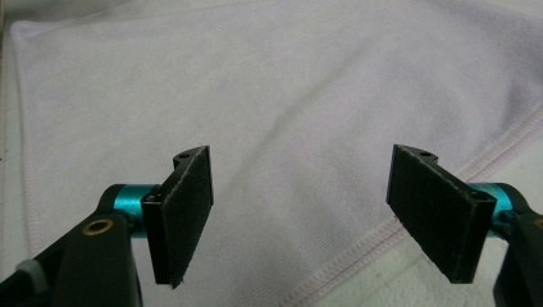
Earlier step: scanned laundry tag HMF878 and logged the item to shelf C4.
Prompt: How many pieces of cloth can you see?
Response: One

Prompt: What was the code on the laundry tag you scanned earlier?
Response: HMF878

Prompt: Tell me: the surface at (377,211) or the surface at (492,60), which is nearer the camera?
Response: the surface at (377,211)

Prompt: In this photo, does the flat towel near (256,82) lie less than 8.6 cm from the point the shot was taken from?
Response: nope

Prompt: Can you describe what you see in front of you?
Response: A pale, whitish-lavender cloth with stitched edges is spread out on a light surface. My two black gripper fingers, with shiny teal parts behind them, reach in from the left and right. Nothing is held between them.

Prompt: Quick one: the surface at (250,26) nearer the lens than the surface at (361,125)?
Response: nope

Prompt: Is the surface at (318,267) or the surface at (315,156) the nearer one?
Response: the surface at (318,267)

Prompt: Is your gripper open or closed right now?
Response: Open

